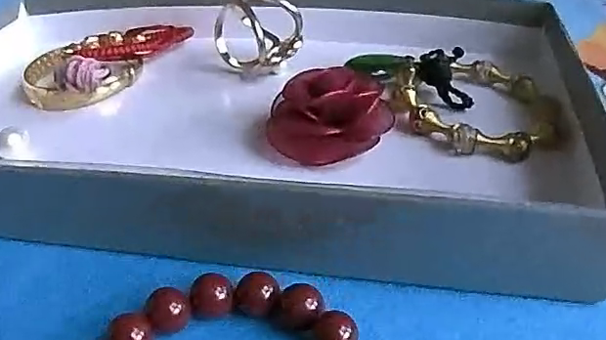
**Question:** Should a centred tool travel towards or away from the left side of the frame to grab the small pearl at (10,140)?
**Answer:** Towards

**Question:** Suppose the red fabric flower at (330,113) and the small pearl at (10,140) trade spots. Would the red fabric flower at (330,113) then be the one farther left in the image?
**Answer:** Yes

